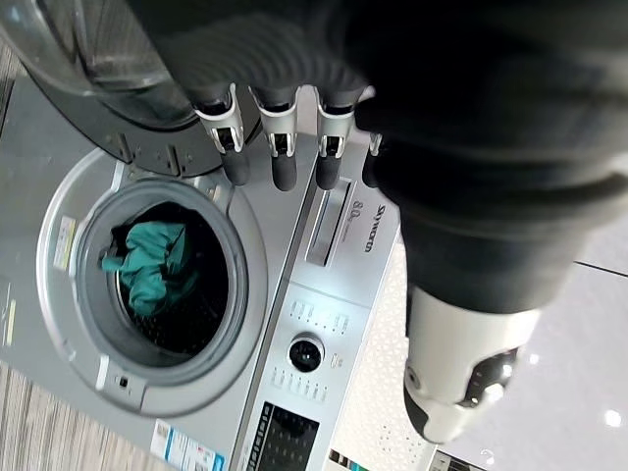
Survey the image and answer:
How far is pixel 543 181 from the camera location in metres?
0.051

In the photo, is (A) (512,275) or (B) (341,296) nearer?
(A) (512,275)

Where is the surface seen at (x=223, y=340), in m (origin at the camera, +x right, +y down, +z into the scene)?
(-0.155, 0.137, 0.478)

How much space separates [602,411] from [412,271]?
2.549 ft

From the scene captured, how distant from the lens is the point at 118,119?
0.424m

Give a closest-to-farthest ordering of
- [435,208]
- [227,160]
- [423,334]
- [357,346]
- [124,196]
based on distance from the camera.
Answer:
[435,208] → [423,334] → [227,160] → [357,346] → [124,196]

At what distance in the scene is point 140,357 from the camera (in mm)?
531

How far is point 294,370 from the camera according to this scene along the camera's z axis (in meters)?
0.447

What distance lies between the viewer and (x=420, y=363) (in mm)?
95

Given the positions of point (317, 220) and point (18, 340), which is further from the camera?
point (18, 340)

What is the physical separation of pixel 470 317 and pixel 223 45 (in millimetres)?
84

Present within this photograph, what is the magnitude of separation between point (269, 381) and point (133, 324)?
0.300 metres

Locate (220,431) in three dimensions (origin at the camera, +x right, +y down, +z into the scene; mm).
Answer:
(-162, 282, 483)

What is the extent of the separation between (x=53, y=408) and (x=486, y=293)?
1183 millimetres

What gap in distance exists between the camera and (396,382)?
47.2 cm

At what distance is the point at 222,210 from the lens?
46.9cm

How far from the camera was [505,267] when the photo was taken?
0.205 ft

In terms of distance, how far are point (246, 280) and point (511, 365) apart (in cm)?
41.5

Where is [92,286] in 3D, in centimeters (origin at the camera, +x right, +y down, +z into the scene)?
(-41.4, 6.0, 55.0)

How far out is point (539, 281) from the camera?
0.063 m

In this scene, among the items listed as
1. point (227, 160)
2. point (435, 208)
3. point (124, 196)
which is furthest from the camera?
point (124, 196)

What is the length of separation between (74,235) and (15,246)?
4.97 inches

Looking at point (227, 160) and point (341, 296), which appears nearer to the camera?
point (227, 160)
